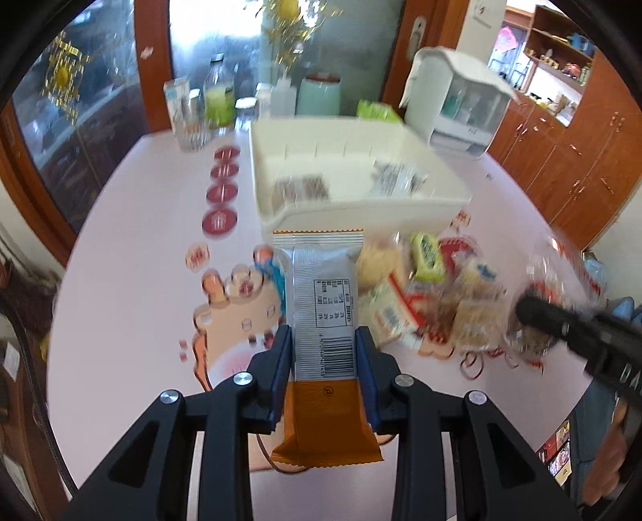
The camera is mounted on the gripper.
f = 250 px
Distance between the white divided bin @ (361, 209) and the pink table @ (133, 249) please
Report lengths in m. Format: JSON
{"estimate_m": 0.330}
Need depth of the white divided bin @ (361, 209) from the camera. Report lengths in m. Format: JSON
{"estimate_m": 0.273}
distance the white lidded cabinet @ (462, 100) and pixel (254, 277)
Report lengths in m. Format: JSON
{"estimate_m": 0.624}
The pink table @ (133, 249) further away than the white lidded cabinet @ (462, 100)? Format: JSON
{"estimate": false}
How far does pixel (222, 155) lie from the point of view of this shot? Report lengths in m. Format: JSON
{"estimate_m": 0.433}
